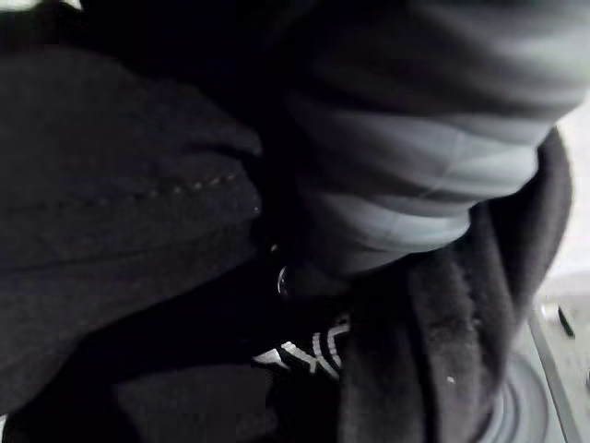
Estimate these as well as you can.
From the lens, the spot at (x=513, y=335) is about 0.061 m away.
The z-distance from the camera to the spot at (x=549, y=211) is 0.063 m.
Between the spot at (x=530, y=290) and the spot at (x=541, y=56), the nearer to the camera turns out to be the spot at (x=541, y=56).
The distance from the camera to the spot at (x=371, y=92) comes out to 0.050 m.
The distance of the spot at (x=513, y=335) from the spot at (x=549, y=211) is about 0.029 m.
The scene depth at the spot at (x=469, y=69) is 0.039 m.
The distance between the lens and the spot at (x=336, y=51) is 0.046 m.
